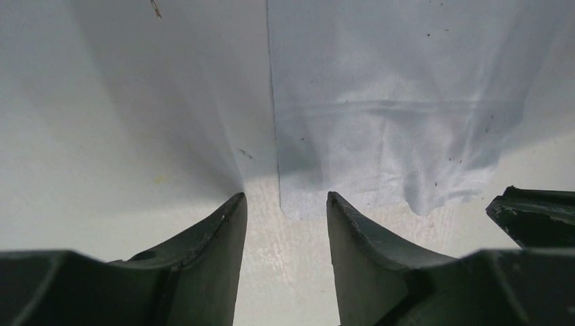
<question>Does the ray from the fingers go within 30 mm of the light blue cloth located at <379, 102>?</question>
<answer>no</answer>
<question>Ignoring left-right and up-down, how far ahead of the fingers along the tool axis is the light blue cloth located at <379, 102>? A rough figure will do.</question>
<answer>about 30 mm</answer>
